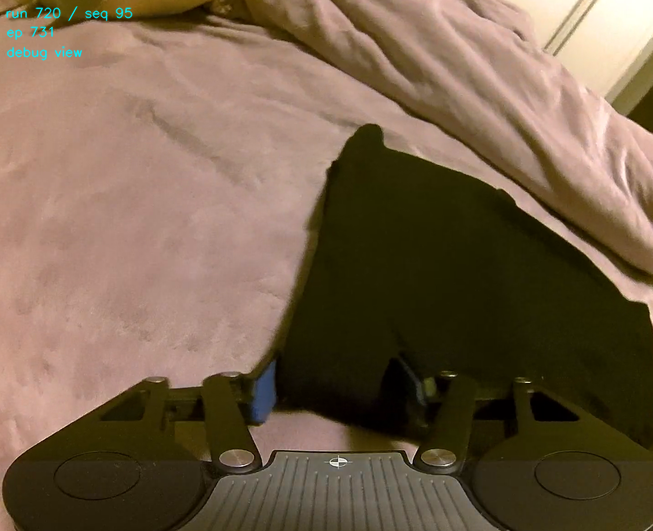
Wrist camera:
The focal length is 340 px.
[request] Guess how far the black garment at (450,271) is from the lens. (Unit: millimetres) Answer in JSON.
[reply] {"answer_mm": 213}
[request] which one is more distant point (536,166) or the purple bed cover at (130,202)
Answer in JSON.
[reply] {"answer": "point (536,166)"}
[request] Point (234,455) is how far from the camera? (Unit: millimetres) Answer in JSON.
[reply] {"answer_mm": 61}
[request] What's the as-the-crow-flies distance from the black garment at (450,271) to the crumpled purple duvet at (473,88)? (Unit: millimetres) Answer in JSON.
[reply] {"answer_mm": 307}
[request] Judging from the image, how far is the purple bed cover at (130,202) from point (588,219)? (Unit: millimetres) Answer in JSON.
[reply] {"answer_mm": 548}
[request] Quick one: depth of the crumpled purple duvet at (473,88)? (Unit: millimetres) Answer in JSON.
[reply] {"answer_mm": 375}
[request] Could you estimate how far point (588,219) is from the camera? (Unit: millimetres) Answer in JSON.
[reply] {"answer_mm": 392}
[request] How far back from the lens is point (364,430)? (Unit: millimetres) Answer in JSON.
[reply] {"answer_mm": 143}
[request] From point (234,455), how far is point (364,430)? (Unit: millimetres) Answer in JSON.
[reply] {"answer_mm": 96}
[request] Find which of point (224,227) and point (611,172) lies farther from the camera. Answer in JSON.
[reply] {"answer": "point (611,172)"}
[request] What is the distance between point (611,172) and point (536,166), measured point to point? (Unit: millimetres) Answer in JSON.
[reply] {"answer_mm": 174}
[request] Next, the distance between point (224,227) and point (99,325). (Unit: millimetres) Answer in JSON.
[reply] {"answer_mm": 95}
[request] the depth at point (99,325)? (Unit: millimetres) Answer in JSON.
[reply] {"answer_mm": 136}
